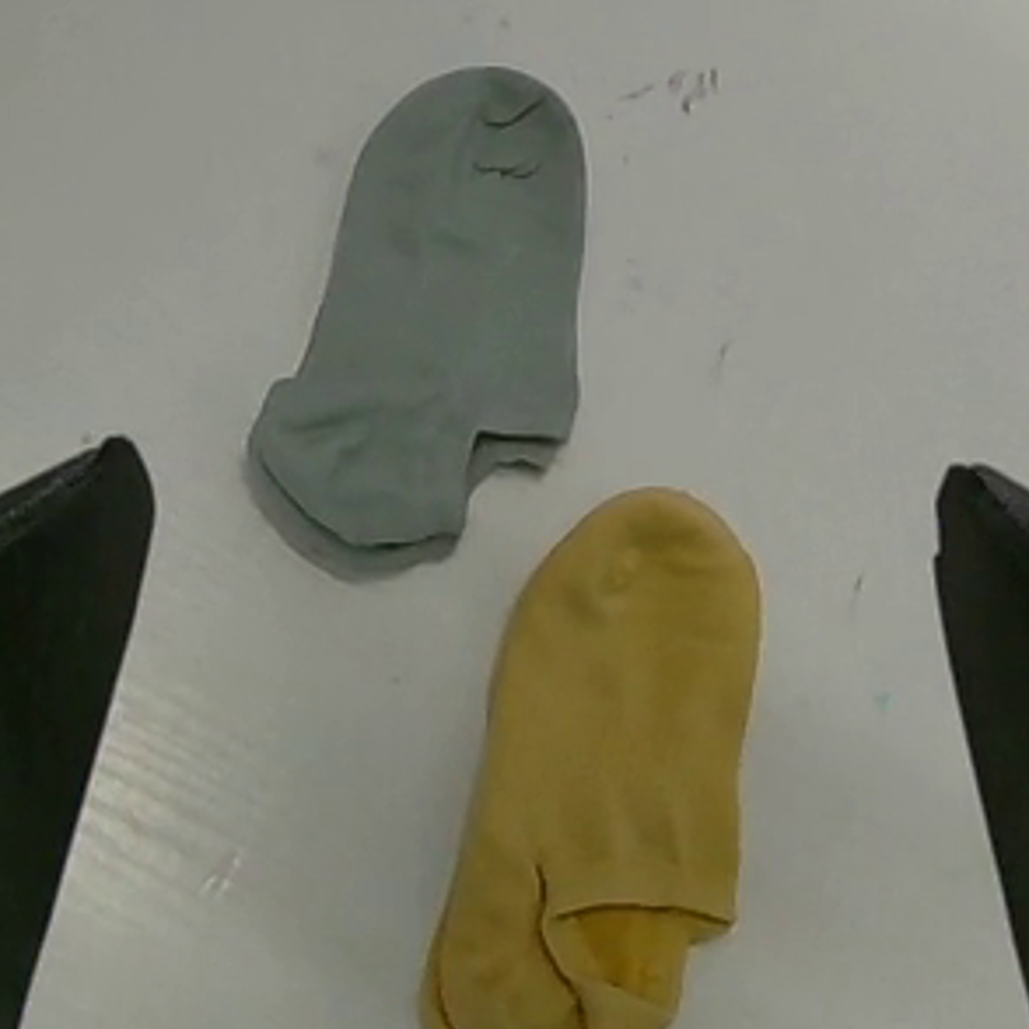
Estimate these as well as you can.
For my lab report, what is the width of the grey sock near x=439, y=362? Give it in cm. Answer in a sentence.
The span of the grey sock near x=439, y=362 from edge to edge is 7.9 centimetres.
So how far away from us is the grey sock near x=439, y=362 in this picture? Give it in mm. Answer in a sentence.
The depth of the grey sock near x=439, y=362 is 398 millimetres.
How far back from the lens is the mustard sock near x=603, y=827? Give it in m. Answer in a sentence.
The camera is separated from the mustard sock near x=603, y=827 by 0.356 metres.
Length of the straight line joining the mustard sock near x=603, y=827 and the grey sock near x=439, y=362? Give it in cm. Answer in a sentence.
The mustard sock near x=603, y=827 and the grey sock near x=439, y=362 are 13.6 centimetres apart.
